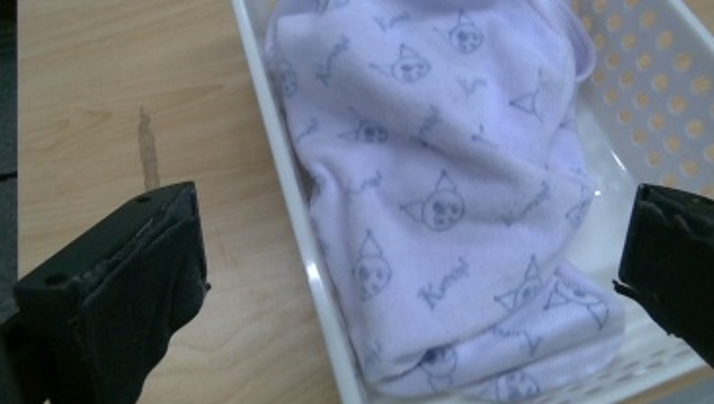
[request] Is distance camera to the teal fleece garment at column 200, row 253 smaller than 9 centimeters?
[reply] no teal fleece garment in view
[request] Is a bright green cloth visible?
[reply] no
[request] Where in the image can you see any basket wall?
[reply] column 266, row 102
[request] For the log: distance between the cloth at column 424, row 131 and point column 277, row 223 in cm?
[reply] 9.9 centimeters
